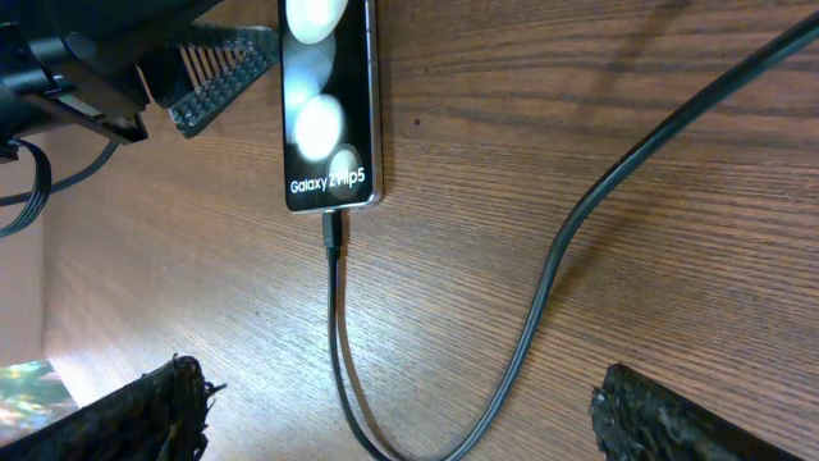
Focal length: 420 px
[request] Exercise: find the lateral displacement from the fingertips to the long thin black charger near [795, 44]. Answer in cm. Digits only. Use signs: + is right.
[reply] 9.7
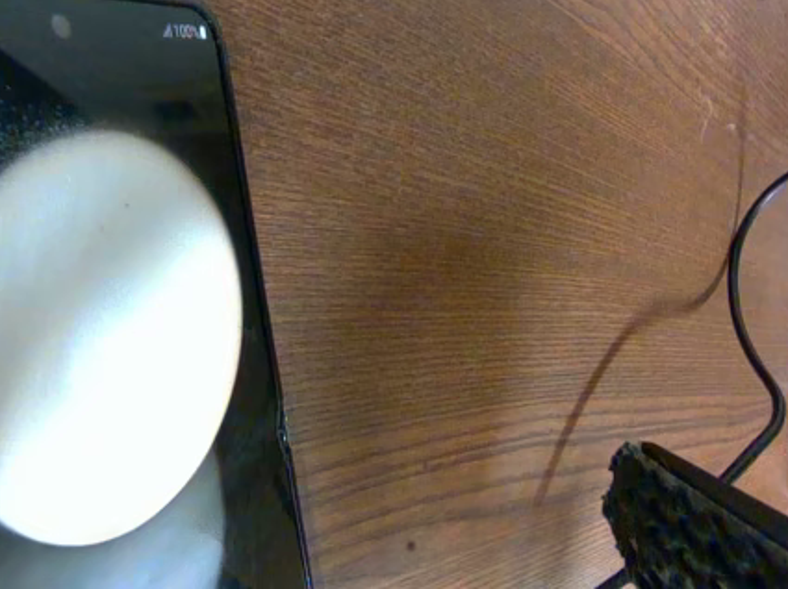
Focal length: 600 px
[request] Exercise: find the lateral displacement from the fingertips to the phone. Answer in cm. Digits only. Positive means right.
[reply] -4.2
